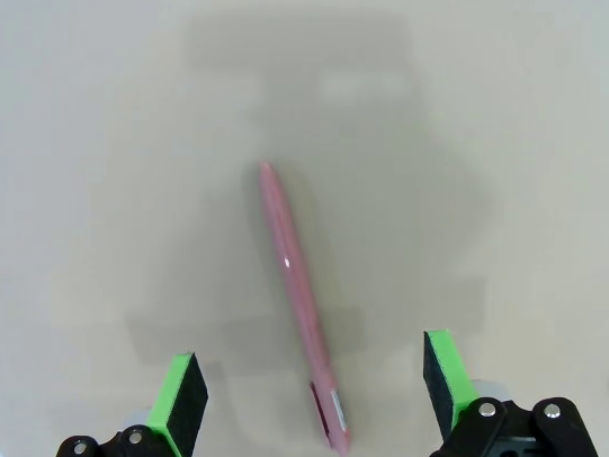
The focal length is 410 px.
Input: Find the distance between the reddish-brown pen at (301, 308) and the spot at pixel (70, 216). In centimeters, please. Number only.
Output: 10.9
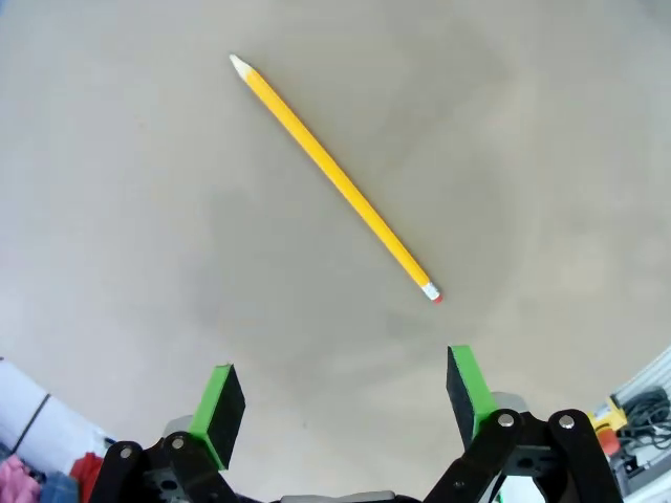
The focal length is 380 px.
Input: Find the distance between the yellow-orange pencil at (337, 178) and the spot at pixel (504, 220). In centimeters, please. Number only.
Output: 10.0
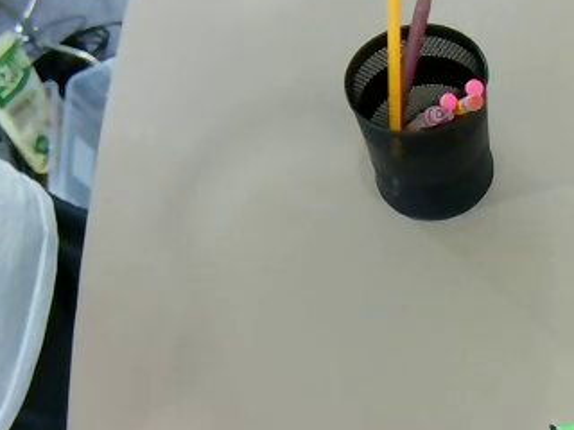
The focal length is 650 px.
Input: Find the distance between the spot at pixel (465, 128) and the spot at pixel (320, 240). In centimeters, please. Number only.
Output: 14.1
